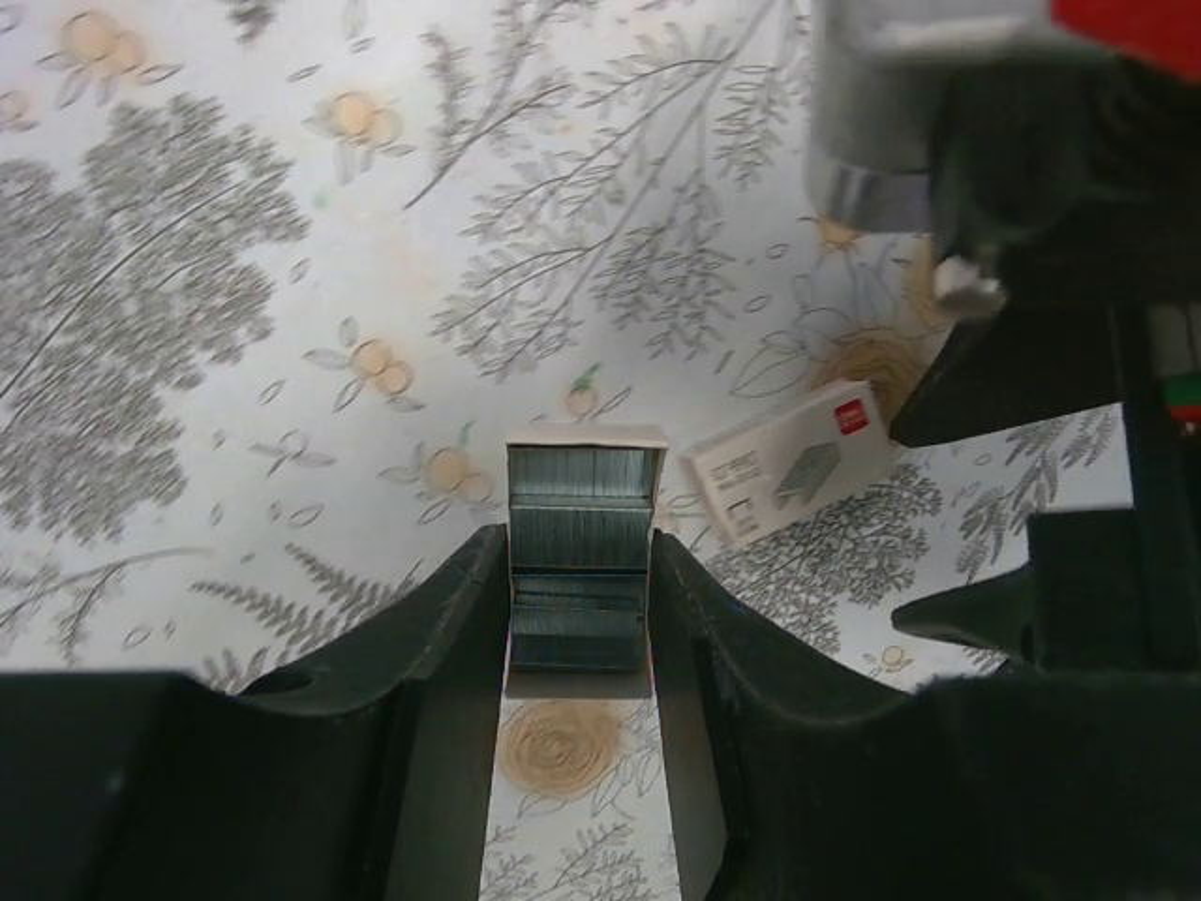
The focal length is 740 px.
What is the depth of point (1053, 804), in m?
0.030
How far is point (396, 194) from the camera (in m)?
0.188
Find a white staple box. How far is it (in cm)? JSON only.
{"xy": [789, 460], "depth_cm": 20.6}
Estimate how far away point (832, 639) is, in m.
0.243
